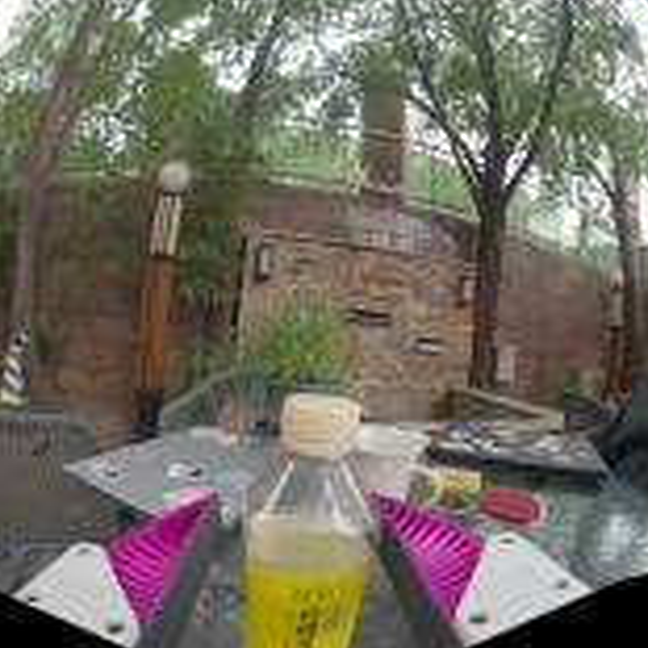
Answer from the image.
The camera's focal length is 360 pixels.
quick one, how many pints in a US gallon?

8 pints

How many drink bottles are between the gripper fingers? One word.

One

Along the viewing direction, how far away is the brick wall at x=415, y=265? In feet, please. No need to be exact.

Estimated at 12 feet.

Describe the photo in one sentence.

A gripper with magenta-lined fingers is around a clear bottle of yellow drink at an outdoor table with sticker-covered laptops, a white mug and a red disc, with trees and a stone wall behind.

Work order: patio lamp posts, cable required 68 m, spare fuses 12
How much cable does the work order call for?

The work order calls for 68 m of cable.

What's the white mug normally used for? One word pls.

Drinking

